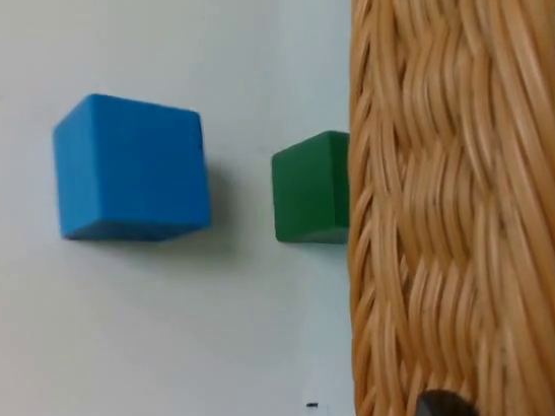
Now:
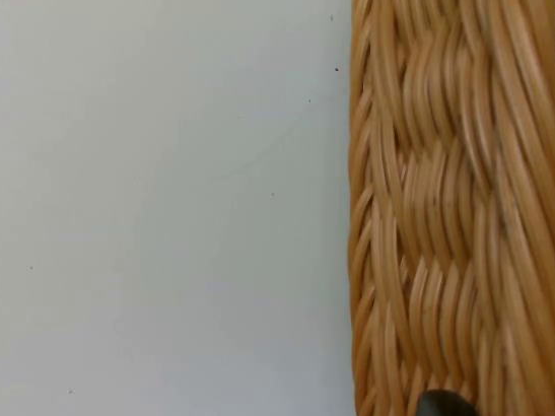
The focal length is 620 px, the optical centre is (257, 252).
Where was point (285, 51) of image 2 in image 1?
out of view
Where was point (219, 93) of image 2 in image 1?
out of view
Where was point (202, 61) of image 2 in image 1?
out of view
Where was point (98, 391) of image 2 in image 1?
out of view
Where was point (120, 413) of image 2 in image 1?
out of view
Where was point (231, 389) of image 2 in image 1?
out of view
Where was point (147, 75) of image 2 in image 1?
out of view
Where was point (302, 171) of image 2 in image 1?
out of view
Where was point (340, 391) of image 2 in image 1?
out of view
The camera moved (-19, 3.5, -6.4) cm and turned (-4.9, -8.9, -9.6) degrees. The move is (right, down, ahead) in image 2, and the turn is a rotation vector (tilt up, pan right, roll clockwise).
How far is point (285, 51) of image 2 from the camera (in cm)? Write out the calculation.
Match in image 1: out of view, so can't triangulate
Depth: about 29.5 cm
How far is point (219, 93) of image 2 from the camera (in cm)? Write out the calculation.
Match in image 1: out of view, so can't triangulate
Depth: about 28.1 cm
